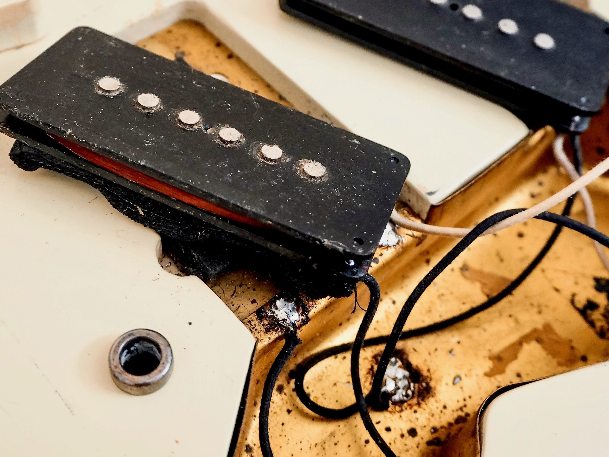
[INFO] the chrome grommet at (141, 361) depth: 203 millimeters.
[INFO] the chrome grommet at (141, 361) est. width: 14 millimeters.
